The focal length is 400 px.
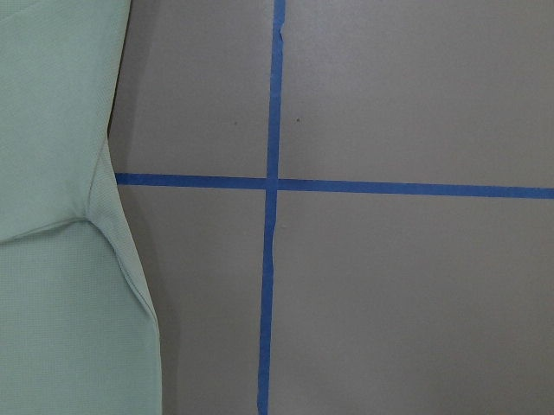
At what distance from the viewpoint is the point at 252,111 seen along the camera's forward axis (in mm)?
351

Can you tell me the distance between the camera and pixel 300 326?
353 millimetres

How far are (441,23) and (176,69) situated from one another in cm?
24.0

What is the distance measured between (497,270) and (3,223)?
433 mm

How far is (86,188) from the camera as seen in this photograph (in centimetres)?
33.3

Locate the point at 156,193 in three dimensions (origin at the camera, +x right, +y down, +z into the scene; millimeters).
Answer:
(-106, -11, 348)

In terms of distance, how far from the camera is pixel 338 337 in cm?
35.4

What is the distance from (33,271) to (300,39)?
0.307m

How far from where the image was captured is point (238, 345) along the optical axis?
350 millimetres

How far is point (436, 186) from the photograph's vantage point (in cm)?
35.9

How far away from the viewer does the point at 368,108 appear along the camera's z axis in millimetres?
356

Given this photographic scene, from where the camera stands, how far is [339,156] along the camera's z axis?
0.355 meters

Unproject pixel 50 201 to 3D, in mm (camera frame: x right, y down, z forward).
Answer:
(-192, -4, 337)

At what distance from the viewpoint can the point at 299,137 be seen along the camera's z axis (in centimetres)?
35.3

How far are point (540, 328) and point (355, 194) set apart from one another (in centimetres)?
21.0

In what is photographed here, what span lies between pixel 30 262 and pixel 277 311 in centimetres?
21.6

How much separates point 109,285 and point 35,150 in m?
0.132

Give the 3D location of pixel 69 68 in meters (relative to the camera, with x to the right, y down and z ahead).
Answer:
(-0.179, -0.118, 0.343)
